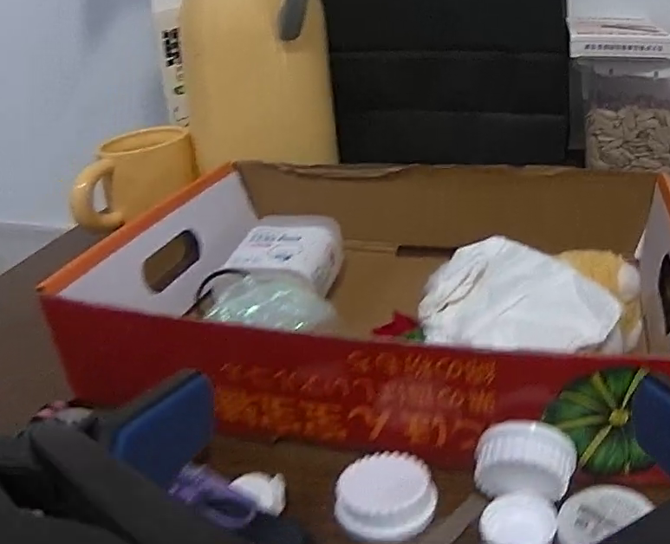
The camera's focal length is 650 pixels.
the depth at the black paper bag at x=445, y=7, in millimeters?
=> 594 mm
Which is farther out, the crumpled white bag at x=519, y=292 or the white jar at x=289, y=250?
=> The white jar
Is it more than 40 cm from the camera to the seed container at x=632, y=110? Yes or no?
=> Yes
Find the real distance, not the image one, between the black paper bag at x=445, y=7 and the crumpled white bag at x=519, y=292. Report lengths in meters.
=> 0.408 m
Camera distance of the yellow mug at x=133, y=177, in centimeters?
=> 58.0 cm
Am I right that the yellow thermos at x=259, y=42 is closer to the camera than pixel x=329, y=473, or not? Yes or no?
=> No
